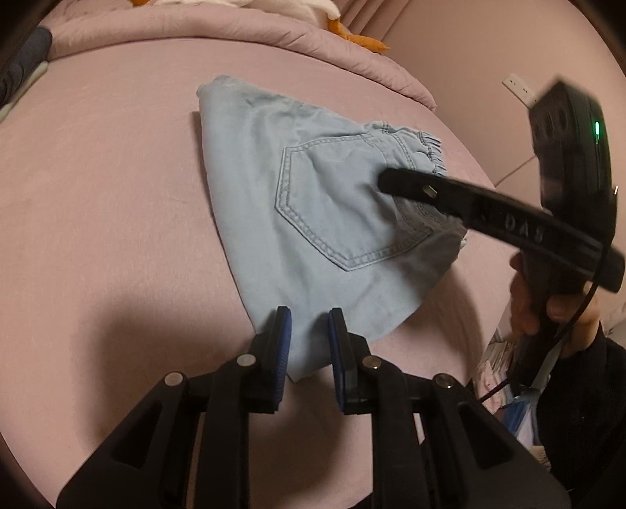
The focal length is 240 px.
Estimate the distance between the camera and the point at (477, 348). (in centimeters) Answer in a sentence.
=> Its depth is about 18.2 cm.
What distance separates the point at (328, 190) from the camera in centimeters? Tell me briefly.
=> 14.4 cm or so.
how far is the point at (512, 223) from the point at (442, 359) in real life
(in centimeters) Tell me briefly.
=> Estimated: 12.1 cm.
